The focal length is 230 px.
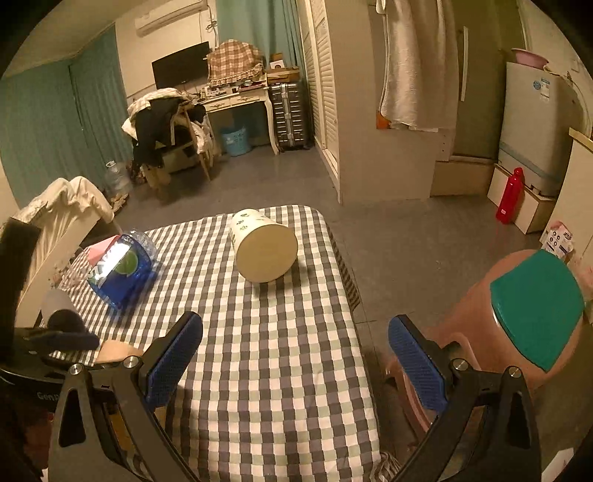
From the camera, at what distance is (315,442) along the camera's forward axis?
0.423 feet

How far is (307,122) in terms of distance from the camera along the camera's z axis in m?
1.998

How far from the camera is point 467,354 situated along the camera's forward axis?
255mm

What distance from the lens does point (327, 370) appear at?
0.579 ft

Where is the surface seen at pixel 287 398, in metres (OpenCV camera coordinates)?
(-0.008, 0.124, 0.162)

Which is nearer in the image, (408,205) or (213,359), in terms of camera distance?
(213,359)

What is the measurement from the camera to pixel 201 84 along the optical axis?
6.141 ft

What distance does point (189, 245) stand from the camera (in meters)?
0.334

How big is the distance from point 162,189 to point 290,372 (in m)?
2.033

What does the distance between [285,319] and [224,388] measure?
3.64 inches

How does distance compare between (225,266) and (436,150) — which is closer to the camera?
(225,266)

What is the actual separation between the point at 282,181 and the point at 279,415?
1.621 metres

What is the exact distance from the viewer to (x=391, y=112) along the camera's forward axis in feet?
2.991

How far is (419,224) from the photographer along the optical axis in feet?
3.617

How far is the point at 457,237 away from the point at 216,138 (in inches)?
97.54

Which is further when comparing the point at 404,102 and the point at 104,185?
the point at 104,185

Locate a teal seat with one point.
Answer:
(534, 312)

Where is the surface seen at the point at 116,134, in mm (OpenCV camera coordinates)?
(-2477, -1582, 2122)
